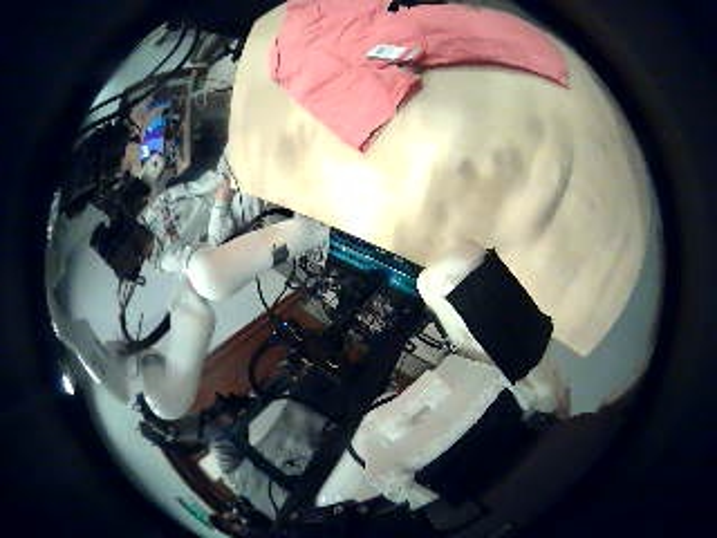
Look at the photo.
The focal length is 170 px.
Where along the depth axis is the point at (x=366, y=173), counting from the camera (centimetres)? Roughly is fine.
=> about 28cm
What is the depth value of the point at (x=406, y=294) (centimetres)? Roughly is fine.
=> about 40cm
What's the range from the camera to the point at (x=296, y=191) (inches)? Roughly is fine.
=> about 15in
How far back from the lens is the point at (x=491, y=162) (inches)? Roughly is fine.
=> about 7in
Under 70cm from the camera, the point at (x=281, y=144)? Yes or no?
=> yes
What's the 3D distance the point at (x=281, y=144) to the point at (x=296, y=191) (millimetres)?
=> about 130mm
